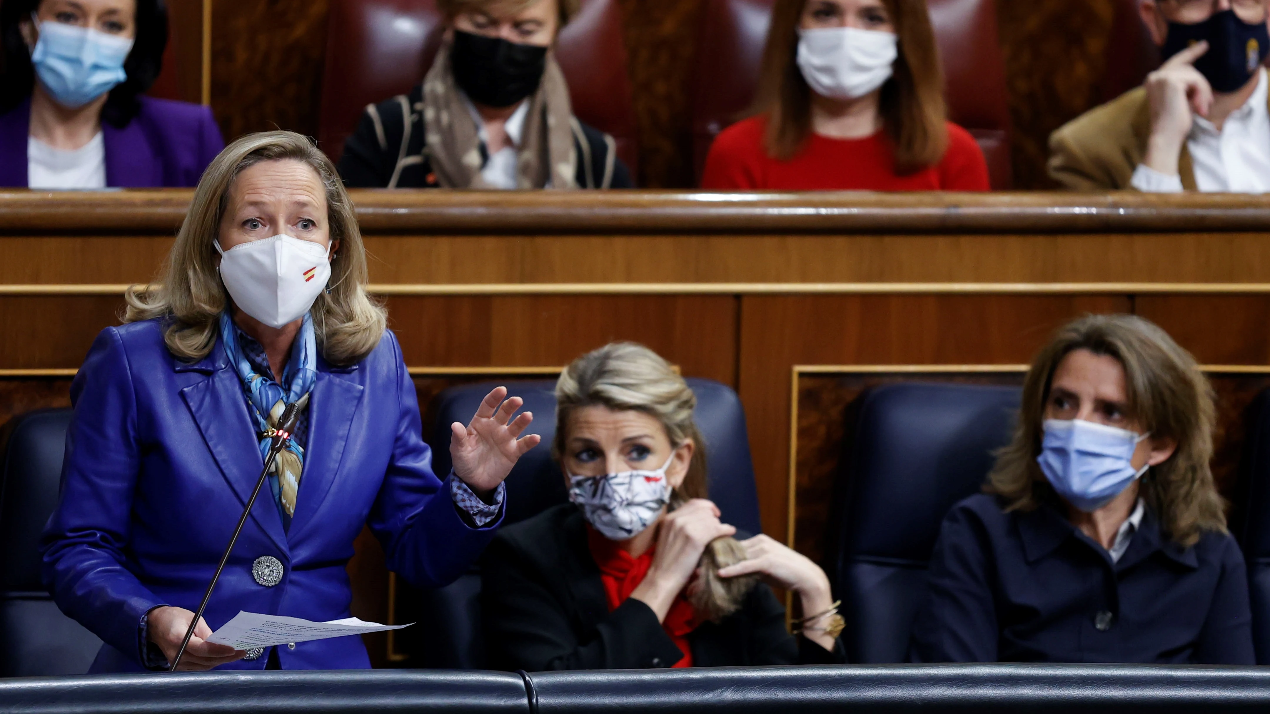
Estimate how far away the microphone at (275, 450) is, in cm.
1101.8
